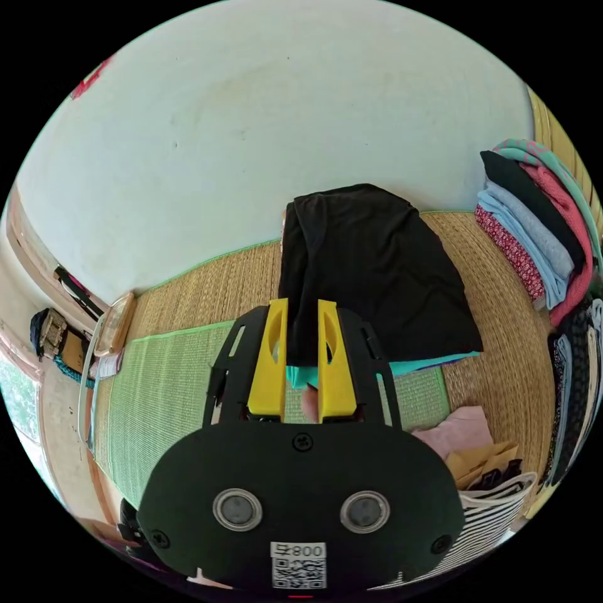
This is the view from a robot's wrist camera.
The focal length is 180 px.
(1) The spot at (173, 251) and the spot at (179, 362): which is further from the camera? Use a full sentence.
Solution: Checking the spot at (173, 251) against the spot at (179, 362), the farther from the camera turns out to be the spot at (173, 251).
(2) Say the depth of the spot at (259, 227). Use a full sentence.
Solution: Looking through the camera, the spot at (259, 227) is about 45.7cm away.
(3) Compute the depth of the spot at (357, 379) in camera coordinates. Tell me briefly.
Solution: The depth of the spot at (357, 379) is 7.0cm.
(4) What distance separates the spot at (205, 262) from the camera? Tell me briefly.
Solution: From the lens, the spot at (205, 262) is about 52.2cm away.
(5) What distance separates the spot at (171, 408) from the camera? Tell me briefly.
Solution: The spot at (171, 408) sits 29.6cm from the camera.
